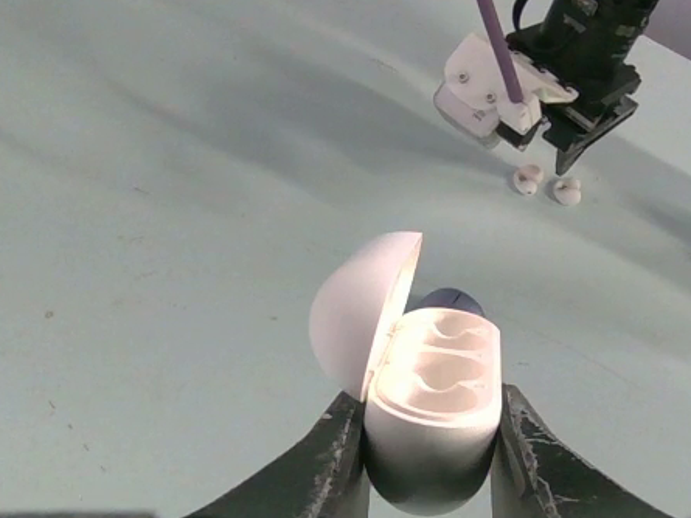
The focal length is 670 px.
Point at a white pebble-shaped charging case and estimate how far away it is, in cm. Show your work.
Pixel: (413, 362)
Edges: (364, 247), (474, 493)
Apparent size = √((474 - 364)² + (493 - 247)²) = 269 px
Actual size ≈ 5.1 cm
Distance from the camera = focal length · actual size / apparent size = 670 · 5.1 / 269 = 12.7 cm
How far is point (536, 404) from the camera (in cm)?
44.9
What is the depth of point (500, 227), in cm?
52.0
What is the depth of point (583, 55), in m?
0.40
